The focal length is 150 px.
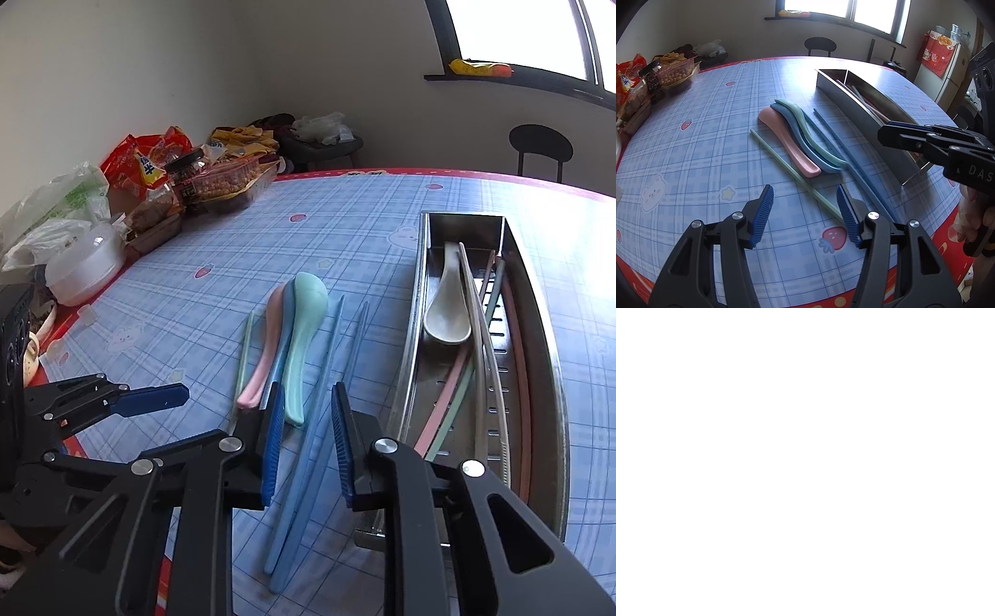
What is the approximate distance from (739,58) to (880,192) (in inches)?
50.86

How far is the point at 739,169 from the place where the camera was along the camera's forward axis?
15.8 cm

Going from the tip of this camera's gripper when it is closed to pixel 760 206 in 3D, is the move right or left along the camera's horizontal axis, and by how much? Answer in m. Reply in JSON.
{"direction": "left", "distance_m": 0.029}

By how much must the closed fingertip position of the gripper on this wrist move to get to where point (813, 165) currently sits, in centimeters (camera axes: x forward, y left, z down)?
(2.6, -0.9, -2.1)

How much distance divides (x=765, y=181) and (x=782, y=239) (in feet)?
0.21

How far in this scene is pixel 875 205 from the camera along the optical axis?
0.14 meters

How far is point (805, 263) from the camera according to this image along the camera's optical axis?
0.10m

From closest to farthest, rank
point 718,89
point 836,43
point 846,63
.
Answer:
point 718,89, point 846,63, point 836,43

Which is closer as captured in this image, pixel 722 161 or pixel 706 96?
pixel 722 161

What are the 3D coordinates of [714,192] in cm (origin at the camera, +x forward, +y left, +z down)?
(13.5, 10.1, 4.5)

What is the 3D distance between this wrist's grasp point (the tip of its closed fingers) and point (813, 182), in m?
0.03

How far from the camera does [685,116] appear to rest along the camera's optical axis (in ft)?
0.70

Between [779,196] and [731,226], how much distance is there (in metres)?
0.08

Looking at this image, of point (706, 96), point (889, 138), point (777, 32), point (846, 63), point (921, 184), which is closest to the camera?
point (889, 138)

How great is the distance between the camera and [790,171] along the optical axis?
0.16 m

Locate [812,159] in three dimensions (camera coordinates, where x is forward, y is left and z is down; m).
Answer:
(0.164, -0.008, 0.009)

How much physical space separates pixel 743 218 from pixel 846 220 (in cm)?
6.4

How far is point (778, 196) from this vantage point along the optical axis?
14.3 centimetres

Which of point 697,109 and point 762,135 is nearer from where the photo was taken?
point 762,135

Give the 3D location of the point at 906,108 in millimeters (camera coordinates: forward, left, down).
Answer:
(305, -267, -115)

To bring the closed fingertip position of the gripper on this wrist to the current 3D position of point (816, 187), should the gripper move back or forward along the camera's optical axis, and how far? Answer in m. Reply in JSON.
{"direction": "forward", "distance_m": 0.022}

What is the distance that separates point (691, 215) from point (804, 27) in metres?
1.34

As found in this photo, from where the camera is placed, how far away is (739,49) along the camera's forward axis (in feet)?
2.85

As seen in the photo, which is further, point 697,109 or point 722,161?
point 697,109

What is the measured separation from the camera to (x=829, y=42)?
871 mm

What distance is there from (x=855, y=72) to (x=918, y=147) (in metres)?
0.44

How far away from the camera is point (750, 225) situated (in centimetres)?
7.0
